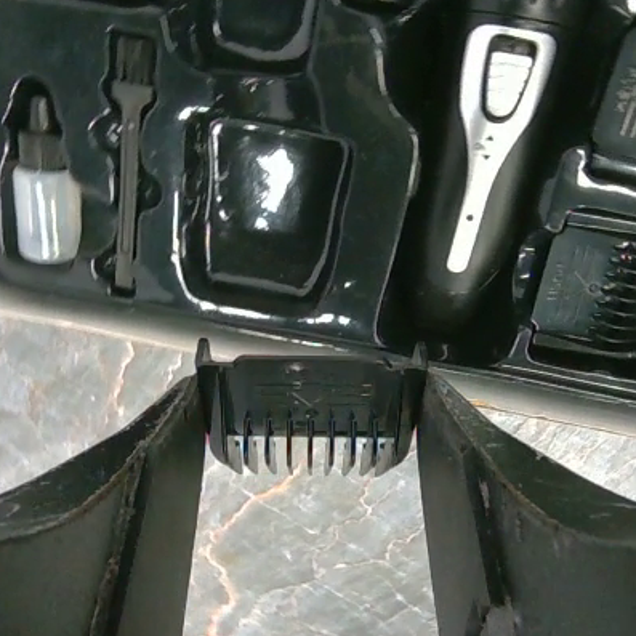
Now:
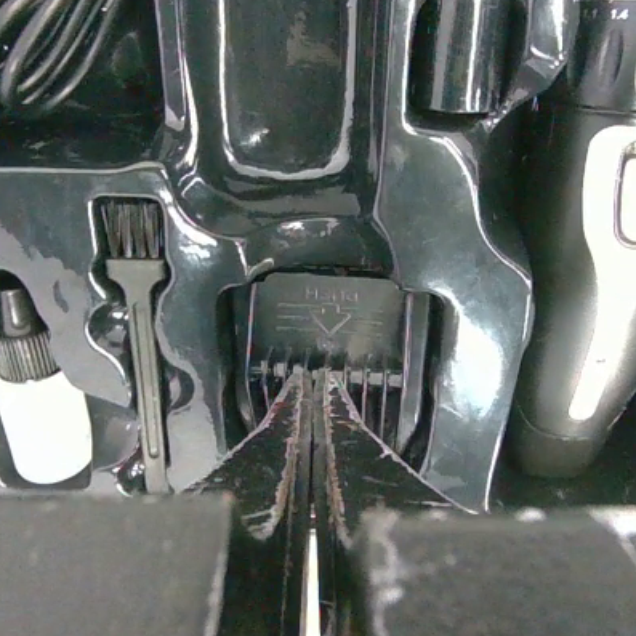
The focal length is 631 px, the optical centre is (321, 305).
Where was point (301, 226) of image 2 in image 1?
[260, 81]
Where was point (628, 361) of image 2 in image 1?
[494, 224]
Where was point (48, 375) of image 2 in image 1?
[57, 170]
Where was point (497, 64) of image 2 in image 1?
out of view
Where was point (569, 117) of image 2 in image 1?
[458, 18]
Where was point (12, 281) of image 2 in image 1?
[40, 88]
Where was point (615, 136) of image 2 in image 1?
[485, 32]
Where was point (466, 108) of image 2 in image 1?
out of view
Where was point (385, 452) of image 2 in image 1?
on the gripper
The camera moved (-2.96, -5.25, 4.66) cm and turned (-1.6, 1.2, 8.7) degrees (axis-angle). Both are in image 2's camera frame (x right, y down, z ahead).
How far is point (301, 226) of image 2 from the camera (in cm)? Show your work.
Match in image 1: (260, 81)
Lens distortion: small
Corrected for the turn = (260, 81) rotated by (1.6, -1.2, -8.7) degrees = (211, 73)
Shift in y = 73 - 226 = -153 px
Pixels from centre = 73 - 305 = -232 px
Depth = (focal length * move down - pixels from centre * move ahead) / shift = (631 * (-5.25) - (-232) * 4.66) / (-153) = (-3312.75 - (-1081.12)) / (-153) = -2231.63 / (-153) = 14.6 cm
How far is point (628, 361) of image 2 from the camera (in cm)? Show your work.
Match in image 1: (494, 224)
Lens distortion: small
Corrected for the turn = (494, 224) rotated by (1.6, -1.2, -8.7) degrees = (465, 182)
Shift in y = 182 - 361 = -179 px
Pixels from centre = 182 - 305 = -123 px
Depth = (focal length * move down - pixels from centre * move ahead) / shift = (631 * (-5.25) - (-123) * 4.66) / (-179) = (-3312.75 - (-573.18)) / (-179) = -2739.57 / (-179) = 15.3 cm
